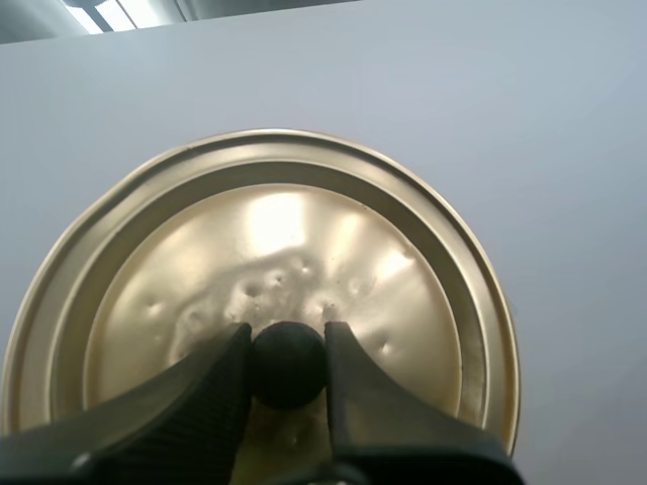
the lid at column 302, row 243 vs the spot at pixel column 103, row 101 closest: The lid at column 302, row 243
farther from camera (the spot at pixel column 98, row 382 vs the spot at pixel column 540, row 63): The spot at pixel column 540, row 63
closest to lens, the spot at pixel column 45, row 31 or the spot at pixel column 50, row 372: The spot at pixel column 50, row 372
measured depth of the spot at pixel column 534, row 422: 420 millimetres
